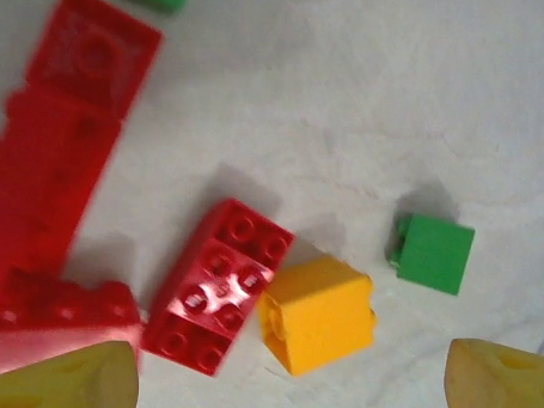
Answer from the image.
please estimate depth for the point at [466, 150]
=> 9.4 inches or so.
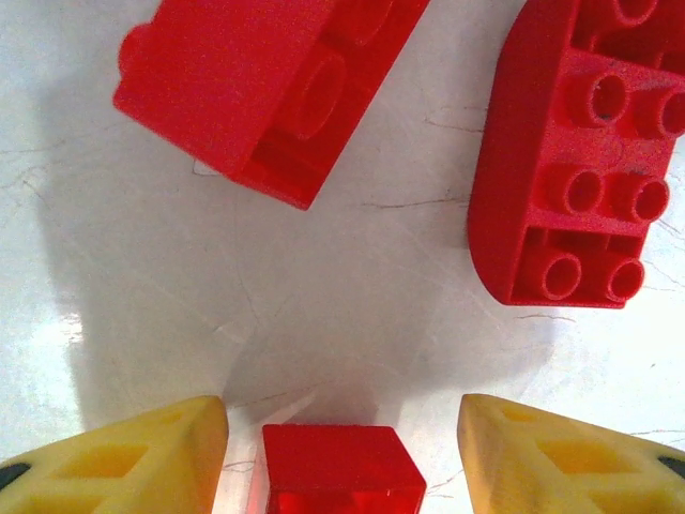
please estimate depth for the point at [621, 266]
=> 3.3 inches or so.
